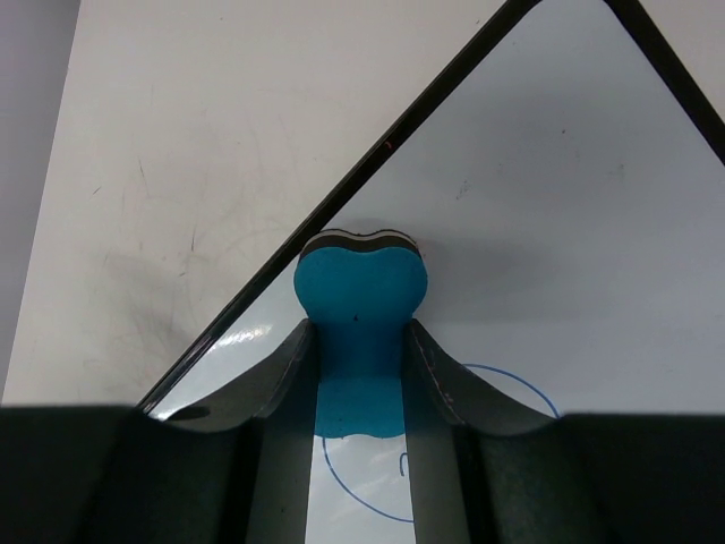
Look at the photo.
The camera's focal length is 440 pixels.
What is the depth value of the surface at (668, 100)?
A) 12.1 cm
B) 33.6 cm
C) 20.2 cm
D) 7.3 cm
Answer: A
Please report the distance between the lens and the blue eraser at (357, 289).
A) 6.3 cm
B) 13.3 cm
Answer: B
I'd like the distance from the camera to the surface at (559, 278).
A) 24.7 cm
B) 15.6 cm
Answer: B
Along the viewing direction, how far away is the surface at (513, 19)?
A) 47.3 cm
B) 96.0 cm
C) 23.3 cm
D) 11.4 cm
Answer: D
